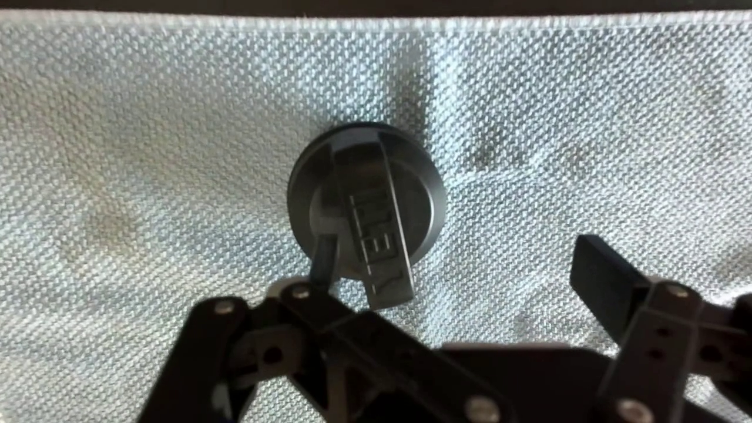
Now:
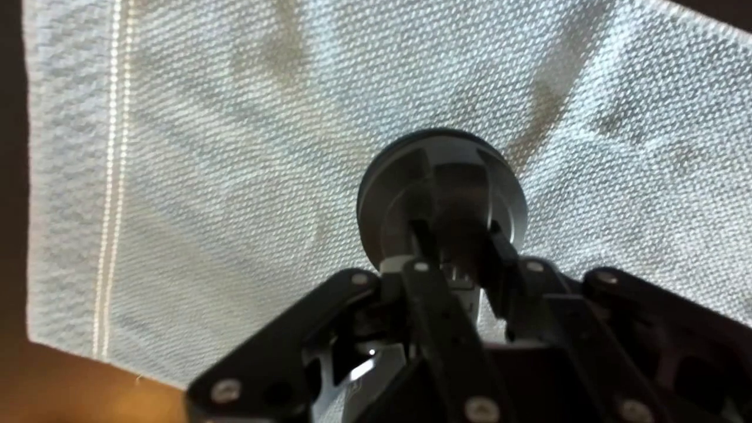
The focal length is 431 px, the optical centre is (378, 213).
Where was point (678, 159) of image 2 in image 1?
[571, 162]
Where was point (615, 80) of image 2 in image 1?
[467, 113]
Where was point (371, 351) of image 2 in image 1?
moved
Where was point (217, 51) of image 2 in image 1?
[39, 251]
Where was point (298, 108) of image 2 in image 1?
[153, 272]
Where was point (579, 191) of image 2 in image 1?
[488, 233]
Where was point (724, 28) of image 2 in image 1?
[549, 21]
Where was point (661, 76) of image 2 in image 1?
[511, 91]
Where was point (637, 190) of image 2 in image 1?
[546, 207]
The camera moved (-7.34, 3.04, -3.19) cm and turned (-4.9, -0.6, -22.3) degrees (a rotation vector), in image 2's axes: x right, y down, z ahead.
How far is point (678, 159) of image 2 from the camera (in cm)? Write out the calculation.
Same point in image 1: (571, 162)
Lens distortion: small
Corrected for the turn = (571, 162) rotated by (4.9, 0.6, 22.3) degrees = (590, 204)
Disparity in x = 590 - 678 = -88 px
Pixels from centre = 590 - 378 = 212 px
Depth = (focal length * move right - pixels from centre * move ahead) / disparity = (431 * (-7.34) - 212 * (-3.19)) / (-88) = (-3163.54 - (-676.28)) / (-88) = -2487.26 / (-88) = 28.3 cm
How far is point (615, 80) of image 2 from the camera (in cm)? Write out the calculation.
Same point in image 1: (467, 113)
Lens distortion: small
Corrected for the turn = (467, 113) rotated by (4.9, 0.6, 22.3) degrees = (513, 117)
Disparity in x = 513 - 615 = -102 px
Pixels from centre = 513 - 378 = 135 px
Depth = (focal length * move right - pixels from centre * move ahead) / disparity = (431 * (-7.34) - 135 * (-3.19)) / (-102) = (-3163.54 - (-430.65)) / (-102) = -2732.89 / (-102) = 26.8 cm
